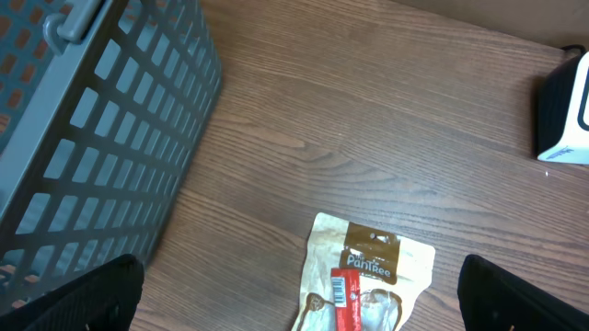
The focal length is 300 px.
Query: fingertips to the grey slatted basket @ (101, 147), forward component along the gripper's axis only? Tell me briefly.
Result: Something like 13.0 centimetres.
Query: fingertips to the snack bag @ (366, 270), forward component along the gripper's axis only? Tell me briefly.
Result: Something like 19.5 centimetres.
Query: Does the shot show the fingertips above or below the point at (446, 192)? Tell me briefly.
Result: The fingertips appear below the point at (446, 192) in the shot.
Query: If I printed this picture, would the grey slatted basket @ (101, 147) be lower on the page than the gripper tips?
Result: No.
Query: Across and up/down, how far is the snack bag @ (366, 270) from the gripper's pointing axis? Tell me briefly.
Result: You'd move 8.5 centimetres to the right and 19.7 centimetres down.
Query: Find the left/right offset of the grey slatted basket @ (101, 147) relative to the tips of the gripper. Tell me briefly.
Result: 14.2 centimetres to the left, more or less.
